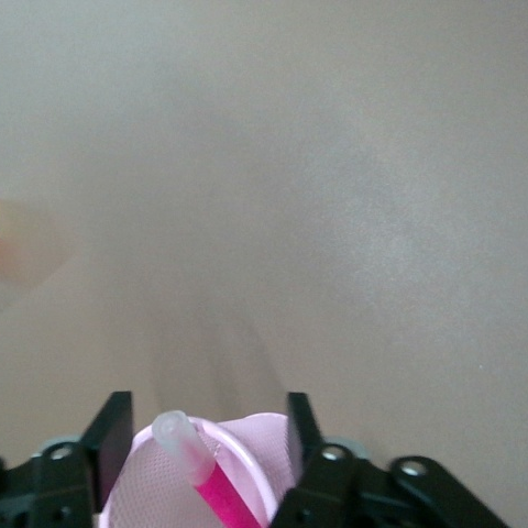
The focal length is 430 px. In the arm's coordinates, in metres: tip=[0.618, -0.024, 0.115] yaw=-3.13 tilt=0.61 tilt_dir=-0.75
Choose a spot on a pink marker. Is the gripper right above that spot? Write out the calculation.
Pink marker: at (172, 428)
Where the gripper would land: (208, 429)
Offset right in the picture ≈ -0.002 m
Offset up in the picture ≈ 0.001 m
Picture right, in the arm's axes = (cos(yaw), sin(yaw)) = (cos(-3.13), sin(-3.13)) = (-1.000, -0.012)
Picture up, in the arm's axes = (-sin(yaw), cos(yaw)) = (0.012, -1.000)
Move = offset right × picture right + offset up × picture up = -0.002 × (-1.000, -0.012) + 0.001 × (0.012, -1.000) = (0.002, -0.001) m
New position = tip + move = (0.618, -0.024) + (0.002, -0.001) = (0.620, -0.025) m
Distance to move = √(0.002² + (-0.001)²) = 0.002 m
Lined up (within 0.02 m)? 0.002 < 0.02, so yes
